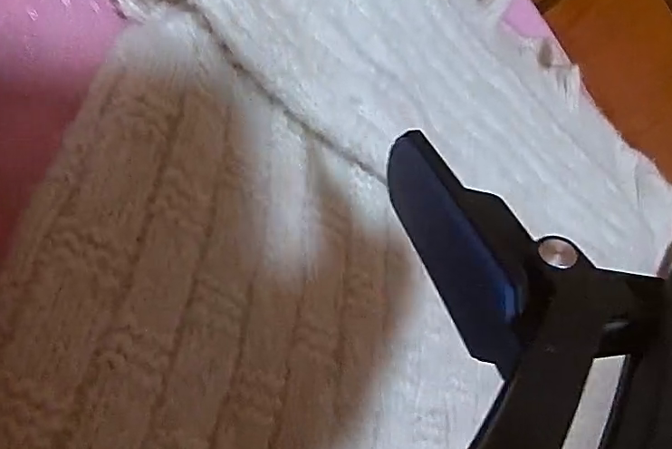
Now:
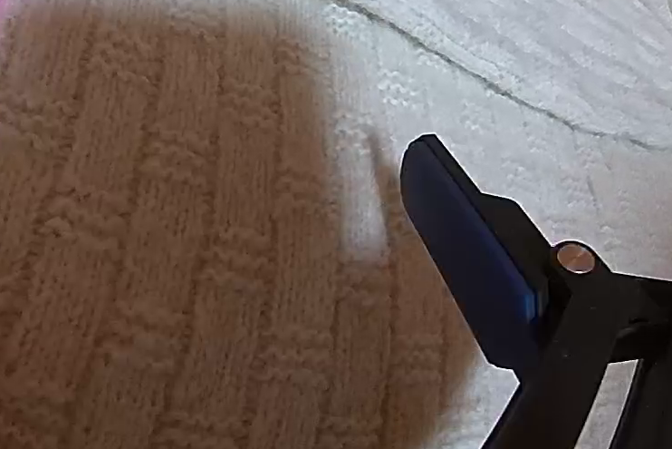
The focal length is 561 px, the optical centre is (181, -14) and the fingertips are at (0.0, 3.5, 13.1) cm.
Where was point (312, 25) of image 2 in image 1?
[339, 188]
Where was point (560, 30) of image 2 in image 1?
[541, 210]
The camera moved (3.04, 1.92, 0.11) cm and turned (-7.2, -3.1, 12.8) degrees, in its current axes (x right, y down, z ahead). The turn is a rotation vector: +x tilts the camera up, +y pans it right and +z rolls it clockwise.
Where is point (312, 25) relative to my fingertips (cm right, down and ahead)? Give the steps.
Same point in image 1: (339, 188)
Lens distortion: too large to triangulate
Depth by eye ≈ 16.6 cm
Right of the camera = (x − centre x) × depth ÷ focal length = (312 − 181) × 16.6 ÷ 561 = 3.9 cm
Down from the camera = (y − centre y) × depth ÷ focal length = (25 − (-14)) × 16.6 ÷ 561 = 1.2 cm
Offset = (right, down, depth) − fingertips = (3.9, 1.2, 16.6) − (0.0, 3.5, 13.1) = (3.9, -2.3, 3.5) cm
Would the fingertips close on that exact spot? no
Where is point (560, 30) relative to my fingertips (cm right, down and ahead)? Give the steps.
Same point in image 1: (541, 210)
Lens distortion: too large to triangulate
Depth by eye ≈ 19.7 cm
Right of the camera ≈ 16.0 cm
Down from the camera ≈ 1.8 cm
Offset = (right, down, depth) − fingertips = (16.0, 1.8, 19.7) − (0.0, 3.5, 13.1) = (16.0, -1.7, 6.6) cm
Would the fingertips close on that exact spot? no
